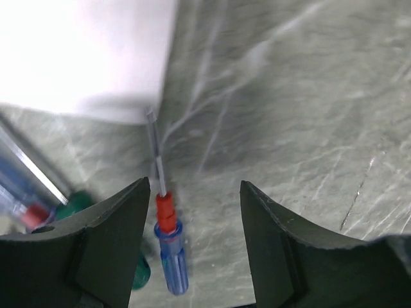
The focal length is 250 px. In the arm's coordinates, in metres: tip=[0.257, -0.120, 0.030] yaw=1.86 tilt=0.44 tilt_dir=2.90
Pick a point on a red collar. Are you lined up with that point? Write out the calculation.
Red collar: at (166, 214)
Spot straight below the gripper: (188, 166)
Gap right in the image ≈ -0.017 m
Gap up in the image ≈ -0.030 m
Image right, in the arm's axes = (cos(yaw), sin(yaw)) = (cos(1.86), sin(1.86)) = (-0.285, 0.958)
Image up, in the arm's axes = (-sin(yaw), cos(yaw)) = (-0.958, -0.285)
Move = gap right × image right + gap up × image up = -0.017 × (-0.285, 0.958) + (-0.030) × (-0.958, -0.285) = (0.034, -0.008) m
Target = tip + move = (0.257, -0.120) + (0.034, -0.008) = (0.291, -0.128) m
Distance to move = √(0.034² + (-0.008)²) = 0.035 m
Lined up (within 0.02 m)? 0.035 ≥ 0.02, so no
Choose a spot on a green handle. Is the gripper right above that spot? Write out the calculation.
Green handle: at (76, 202)
Spot straight below the gripper: (188, 166)
Gap right in the image ≈ -0.072 m
Gap up in the image ≈ -0.013 m
Image right, in the arm's axes = (cos(yaw), sin(yaw)) = (cos(1.86), sin(1.86)) = (-0.285, 0.958)
Image up, in the arm's axes = (-sin(yaw), cos(yaw)) = (-0.958, -0.285)
Move = gap right × image right + gap up × image up = -0.072 × (-0.285, 0.958) + (-0.013) × (-0.958, -0.285) = (0.033, -0.065) m
Target = tip + move = (0.257, -0.120) + (0.033, -0.065) = (0.290, -0.185) m
Distance to move = √(0.033² + (-0.065)²) = 0.073 m
Lined up (within 0.02 m)? 0.073 ≥ 0.02, so no
